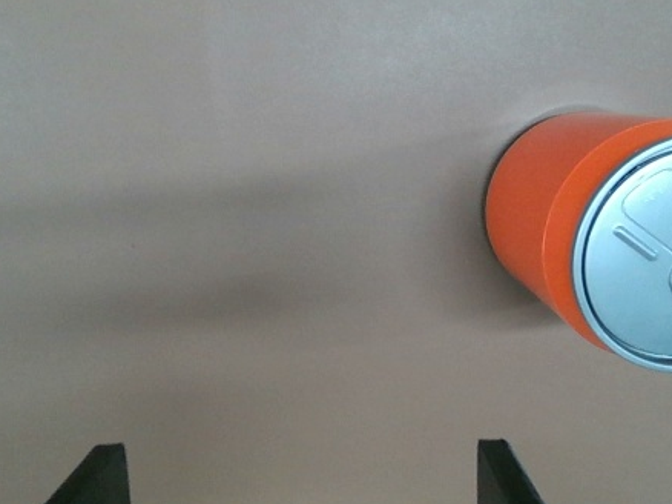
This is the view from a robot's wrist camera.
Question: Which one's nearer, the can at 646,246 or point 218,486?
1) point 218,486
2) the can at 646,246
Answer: 2) the can at 646,246

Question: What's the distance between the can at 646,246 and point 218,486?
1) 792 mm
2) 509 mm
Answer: 2) 509 mm

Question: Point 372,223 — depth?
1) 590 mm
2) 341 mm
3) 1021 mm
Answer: 1) 590 mm

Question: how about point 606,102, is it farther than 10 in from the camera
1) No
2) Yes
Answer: 2) Yes

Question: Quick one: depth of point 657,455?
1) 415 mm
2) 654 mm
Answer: 2) 654 mm

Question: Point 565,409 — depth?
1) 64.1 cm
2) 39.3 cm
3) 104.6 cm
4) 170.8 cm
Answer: 1) 64.1 cm

